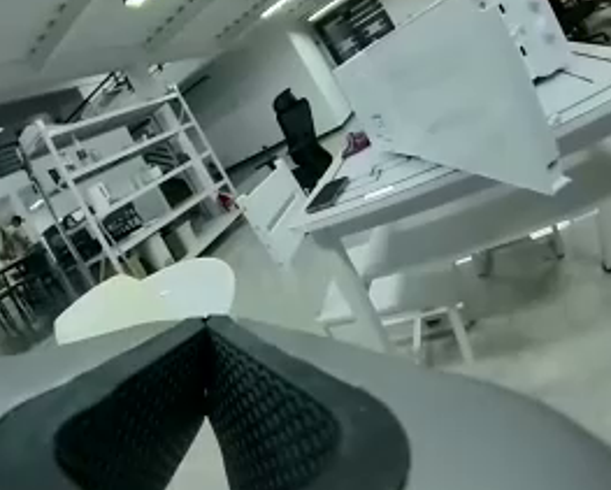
**Question:** Given the spot at (x=442, y=35) and the spot at (x=10, y=54), return the one farther from the camera.
**Answer:** The spot at (x=10, y=54) is deeper.

**Question:** Distance of the spot at (x=307, y=3) from the lens?
**Answer:** Depth: 415cm.

**Question:** Which sits further from the lens, the spot at (x=454, y=233) or the spot at (x=68, y=35)?
**Answer:** It's the spot at (x=68, y=35).

**Question:** How far from the camera would you say the spot at (x=52, y=31) is?
**Answer:** It's roughly 232cm from the lens.

**Question:** How far apart are the spot at (x=52, y=31) and the spot at (x=10, y=54) in real space, point to point?
**Answer:** It comes to 53cm.

